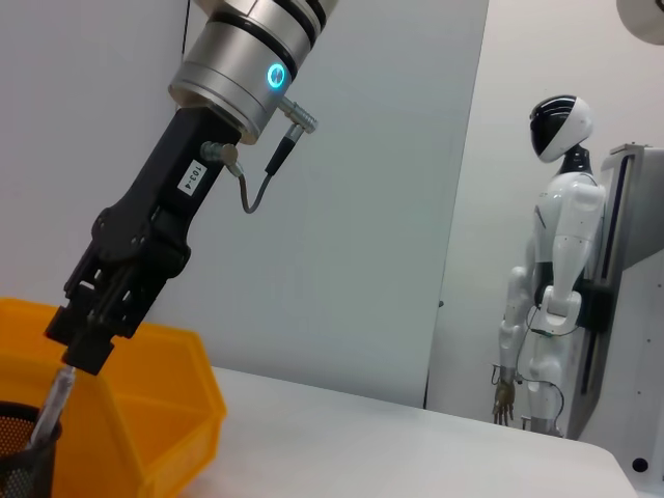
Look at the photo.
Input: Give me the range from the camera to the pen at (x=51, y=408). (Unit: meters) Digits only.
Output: 0.332
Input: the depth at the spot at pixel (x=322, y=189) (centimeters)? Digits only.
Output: 85.2
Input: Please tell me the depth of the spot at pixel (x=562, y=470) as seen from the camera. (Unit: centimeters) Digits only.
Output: 66.0
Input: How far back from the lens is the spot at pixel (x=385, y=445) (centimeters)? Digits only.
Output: 65.9
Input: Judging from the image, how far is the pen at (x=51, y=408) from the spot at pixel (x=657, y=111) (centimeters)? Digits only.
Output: 265.3
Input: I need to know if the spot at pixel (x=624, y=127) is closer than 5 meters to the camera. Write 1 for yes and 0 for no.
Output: 1
